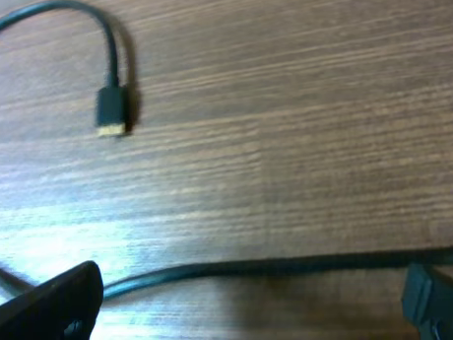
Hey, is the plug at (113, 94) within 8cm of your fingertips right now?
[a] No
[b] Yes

[a] No

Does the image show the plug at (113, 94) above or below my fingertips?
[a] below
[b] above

[b] above

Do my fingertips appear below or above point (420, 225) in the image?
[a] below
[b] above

[a] below

